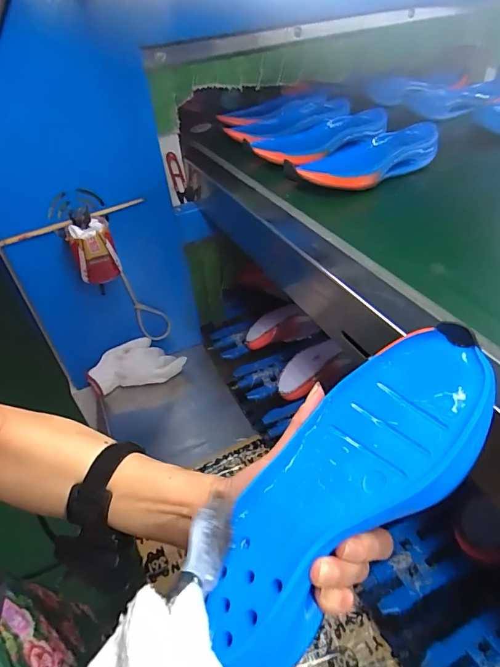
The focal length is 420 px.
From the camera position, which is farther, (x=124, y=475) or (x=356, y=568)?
(x=124, y=475)

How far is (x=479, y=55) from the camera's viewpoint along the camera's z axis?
2.983ft

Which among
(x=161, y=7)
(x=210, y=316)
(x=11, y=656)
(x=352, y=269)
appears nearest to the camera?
(x=11, y=656)

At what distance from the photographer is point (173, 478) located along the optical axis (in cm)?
32.9

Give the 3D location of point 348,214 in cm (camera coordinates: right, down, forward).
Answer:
(13.7, -16.6, 58.2)

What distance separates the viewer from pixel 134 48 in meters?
0.599

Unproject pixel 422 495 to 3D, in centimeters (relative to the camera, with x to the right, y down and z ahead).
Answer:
(9.8, 9.1, 23.6)

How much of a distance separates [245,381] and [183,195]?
385 mm

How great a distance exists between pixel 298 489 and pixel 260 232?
35.1cm

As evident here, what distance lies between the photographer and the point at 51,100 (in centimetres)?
63.1

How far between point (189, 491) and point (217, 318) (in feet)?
2.296

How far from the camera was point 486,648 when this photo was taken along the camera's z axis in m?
0.510

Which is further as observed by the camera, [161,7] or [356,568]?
[161,7]

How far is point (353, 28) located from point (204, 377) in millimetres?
693

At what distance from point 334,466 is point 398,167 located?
471 mm

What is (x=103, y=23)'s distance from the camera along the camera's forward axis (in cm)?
56.2

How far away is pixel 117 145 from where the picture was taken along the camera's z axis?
0.691 metres

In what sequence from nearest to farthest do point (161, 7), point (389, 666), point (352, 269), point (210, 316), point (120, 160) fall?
point (352, 269) < point (389, 666) < point (161, 7) < point (120, 160) < point (210, 316)

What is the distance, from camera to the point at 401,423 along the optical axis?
0.871ft

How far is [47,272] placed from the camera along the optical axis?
2.462ft

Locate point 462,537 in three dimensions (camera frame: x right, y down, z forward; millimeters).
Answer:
(266, 256, 524)

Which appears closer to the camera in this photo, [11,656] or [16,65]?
[11,656]

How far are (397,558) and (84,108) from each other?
803 millimetres
